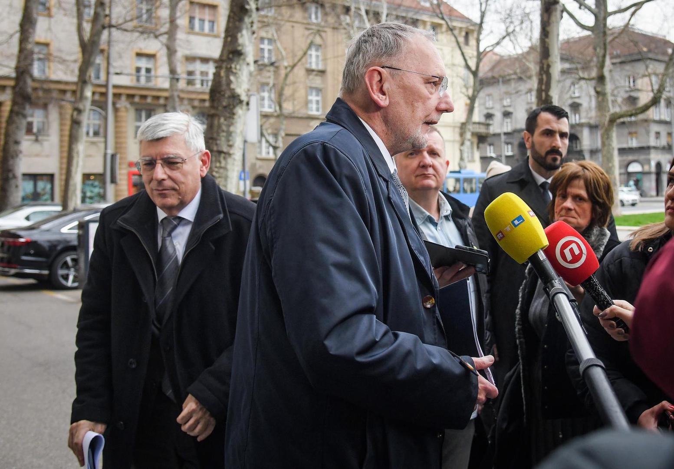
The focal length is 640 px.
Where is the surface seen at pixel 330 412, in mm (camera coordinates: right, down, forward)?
(-18, 456, 1650)

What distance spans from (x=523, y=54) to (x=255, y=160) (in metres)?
17.7

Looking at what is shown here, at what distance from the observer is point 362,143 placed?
1.83 meters

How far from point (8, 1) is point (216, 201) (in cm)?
3668

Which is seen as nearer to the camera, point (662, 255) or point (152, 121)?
point (662, 255)

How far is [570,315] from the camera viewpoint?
1.50 m

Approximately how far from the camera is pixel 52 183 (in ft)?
118

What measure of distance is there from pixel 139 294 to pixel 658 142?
7021 centimetres

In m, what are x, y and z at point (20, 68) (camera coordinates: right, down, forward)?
(-10.04, -5.26, 20.38)

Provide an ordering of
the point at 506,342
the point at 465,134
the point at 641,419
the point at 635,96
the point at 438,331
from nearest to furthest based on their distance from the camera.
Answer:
the point at 438,331
the point at 641,419
the point at 506,342
the point at 465,134
the point at 635,96

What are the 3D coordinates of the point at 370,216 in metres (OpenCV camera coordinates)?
(0.09, -0.05, 1.69)

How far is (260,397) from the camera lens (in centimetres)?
170

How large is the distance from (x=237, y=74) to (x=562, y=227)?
7.50 metres

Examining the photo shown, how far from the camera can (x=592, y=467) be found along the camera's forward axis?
57 cm

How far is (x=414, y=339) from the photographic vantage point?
5.23ft

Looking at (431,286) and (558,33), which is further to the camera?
(558,33)

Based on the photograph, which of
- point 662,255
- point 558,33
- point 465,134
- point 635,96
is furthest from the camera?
point 635,96

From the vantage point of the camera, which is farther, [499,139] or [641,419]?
[499,139]

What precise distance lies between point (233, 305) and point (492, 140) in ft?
245

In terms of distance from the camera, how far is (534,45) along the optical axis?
29188mm

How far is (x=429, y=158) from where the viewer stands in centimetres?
356

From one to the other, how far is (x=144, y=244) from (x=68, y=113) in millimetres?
37095

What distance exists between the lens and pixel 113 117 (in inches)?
1457
